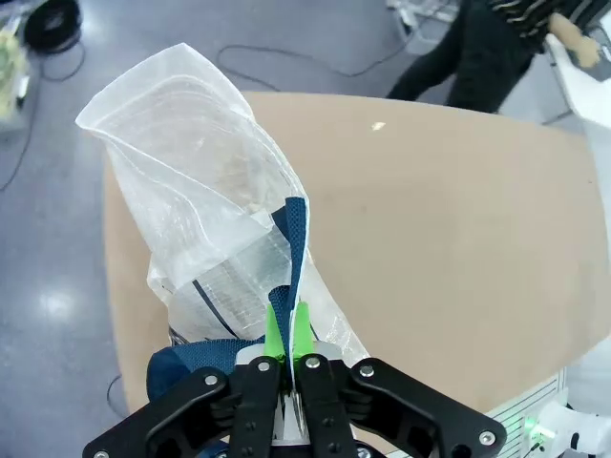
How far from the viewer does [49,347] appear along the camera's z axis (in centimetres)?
111.9

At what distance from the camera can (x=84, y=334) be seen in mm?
1168

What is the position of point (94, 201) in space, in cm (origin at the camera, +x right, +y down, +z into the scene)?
(-86.6, -13.3, 123.5)

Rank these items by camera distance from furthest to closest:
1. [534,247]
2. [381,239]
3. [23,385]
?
[23,385] → [534,247] → [381,239]

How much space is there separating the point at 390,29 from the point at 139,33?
137.2 cm

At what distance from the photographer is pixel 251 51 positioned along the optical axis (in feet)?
4.833

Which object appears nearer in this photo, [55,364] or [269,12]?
[55,364]

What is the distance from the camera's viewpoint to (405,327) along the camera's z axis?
20.01 inches

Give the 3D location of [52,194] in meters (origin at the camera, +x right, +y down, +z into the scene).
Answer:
(-1.071, -0.170, 1.190)

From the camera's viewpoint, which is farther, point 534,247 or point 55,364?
point 55,364

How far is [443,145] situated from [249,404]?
1.933ft

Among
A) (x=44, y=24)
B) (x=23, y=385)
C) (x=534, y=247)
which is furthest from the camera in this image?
(x=44, y=24)

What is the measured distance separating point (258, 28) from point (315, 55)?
0.323m

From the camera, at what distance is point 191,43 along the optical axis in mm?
1406

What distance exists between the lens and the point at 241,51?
1461mm

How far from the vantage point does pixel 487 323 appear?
55.0 cm

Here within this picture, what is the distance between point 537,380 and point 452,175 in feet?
1.566

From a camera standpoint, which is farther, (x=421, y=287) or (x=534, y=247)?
(x=534, y=247)

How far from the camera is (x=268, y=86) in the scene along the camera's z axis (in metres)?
1.470

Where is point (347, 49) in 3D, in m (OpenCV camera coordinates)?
(0.222, -0.960, 1.613)

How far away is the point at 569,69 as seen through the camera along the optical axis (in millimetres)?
751

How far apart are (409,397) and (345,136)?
0.480 meters

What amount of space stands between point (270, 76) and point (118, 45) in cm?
77.4
